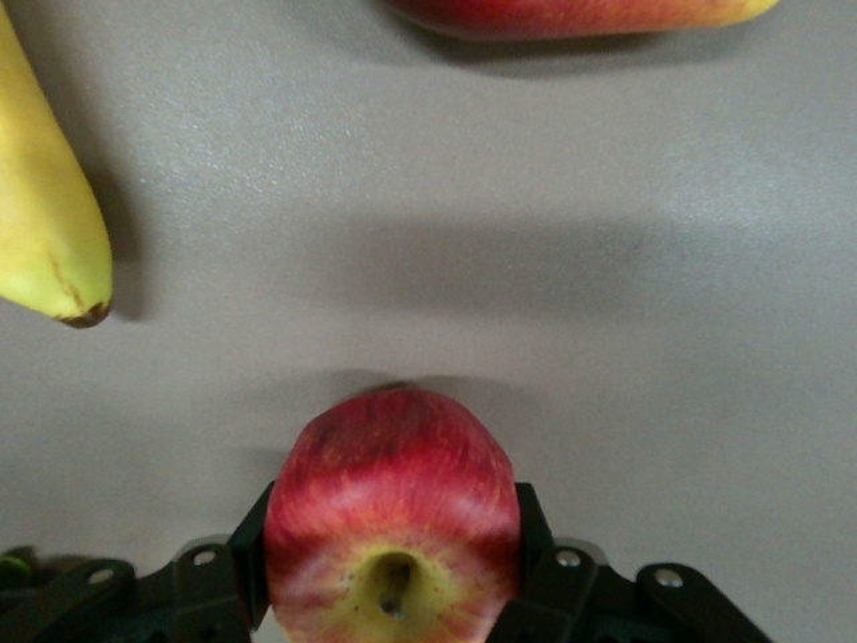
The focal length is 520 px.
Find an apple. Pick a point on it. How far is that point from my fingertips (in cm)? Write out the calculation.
Where the fingertips would meet: pixel (400, 523), depth ≈ 16.4 cm
Apple: pixel (394, 516), depth ≈ 11.2 cm
Ahead = object depth − fingertip depth = 11.2 − 16.4 = -5.2 cm
Right of the fingertips ≈ 0.2 cm
Down from the fingertips ≈ -2.1 cm
Straight-line distance = √(ahead² + right² + down²) = √((-5.2)² + 0.2² + (-2.1)²) = 5.6 cm
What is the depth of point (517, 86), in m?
0.156
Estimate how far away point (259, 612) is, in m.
0.126
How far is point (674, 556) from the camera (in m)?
0.197
